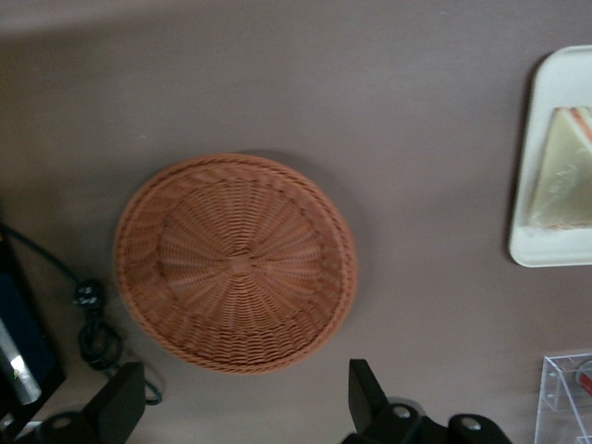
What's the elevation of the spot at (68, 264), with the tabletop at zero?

~0.0 cm

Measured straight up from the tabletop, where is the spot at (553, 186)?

~1.7 cm

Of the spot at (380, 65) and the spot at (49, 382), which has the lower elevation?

the spot at (380, 65)

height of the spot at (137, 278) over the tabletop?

~3.9 cm

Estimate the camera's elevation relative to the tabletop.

~44.3 cm

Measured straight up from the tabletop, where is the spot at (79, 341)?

~1.6 cm

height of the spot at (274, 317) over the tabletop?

~1.7 cm

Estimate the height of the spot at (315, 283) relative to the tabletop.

~1.8 cm

